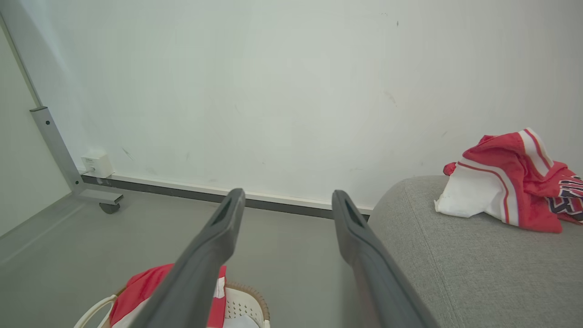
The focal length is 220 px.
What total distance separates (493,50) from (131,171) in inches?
47.42

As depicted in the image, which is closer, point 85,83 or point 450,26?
point 450,26

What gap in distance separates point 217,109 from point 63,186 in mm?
617

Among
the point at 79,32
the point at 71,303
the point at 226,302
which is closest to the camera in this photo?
the point at 226,302

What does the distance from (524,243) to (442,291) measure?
0.121m

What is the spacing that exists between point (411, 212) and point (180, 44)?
0.702m

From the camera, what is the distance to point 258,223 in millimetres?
786

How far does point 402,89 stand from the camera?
55.1 cm

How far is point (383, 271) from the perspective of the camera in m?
0.067

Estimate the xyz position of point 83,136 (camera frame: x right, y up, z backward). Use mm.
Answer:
(-815, 175, -839)

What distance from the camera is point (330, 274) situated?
0.623 meters

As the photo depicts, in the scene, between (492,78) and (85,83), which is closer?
(492,78)

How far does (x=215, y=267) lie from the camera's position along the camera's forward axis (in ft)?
0.259

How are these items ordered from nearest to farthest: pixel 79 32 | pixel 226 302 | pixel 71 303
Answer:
1. pixel 226 302
2. pixel 71 303
3. pixel 79 32

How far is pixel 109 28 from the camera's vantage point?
0.612m

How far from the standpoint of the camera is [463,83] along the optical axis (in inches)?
20.30

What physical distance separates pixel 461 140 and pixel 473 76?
0.161m

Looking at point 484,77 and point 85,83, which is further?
point 85,83

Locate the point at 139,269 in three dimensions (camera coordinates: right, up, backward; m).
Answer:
(-0.430, -0.250, -0.617)

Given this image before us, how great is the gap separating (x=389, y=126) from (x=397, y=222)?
1.113 feet

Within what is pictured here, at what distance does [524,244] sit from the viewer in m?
0.248

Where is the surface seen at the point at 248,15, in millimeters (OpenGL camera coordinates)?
(-106, 407, -537)

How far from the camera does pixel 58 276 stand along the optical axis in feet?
1.925
